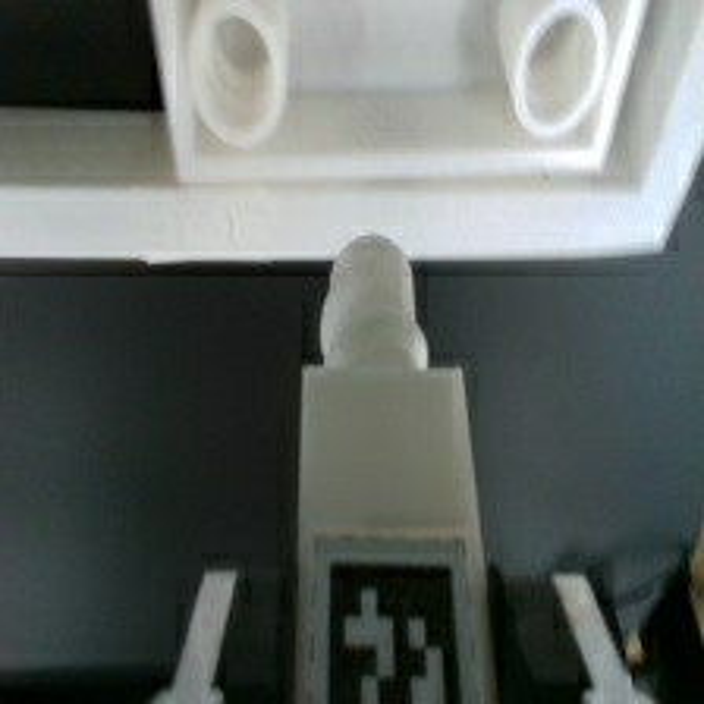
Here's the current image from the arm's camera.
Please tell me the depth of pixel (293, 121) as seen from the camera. about 20.0 cm
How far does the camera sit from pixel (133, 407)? about 29.1 cm
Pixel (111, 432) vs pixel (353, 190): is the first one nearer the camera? no
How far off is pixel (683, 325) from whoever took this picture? about 28.2 cm
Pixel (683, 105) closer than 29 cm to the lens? yes
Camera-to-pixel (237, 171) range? about 19.3 cm
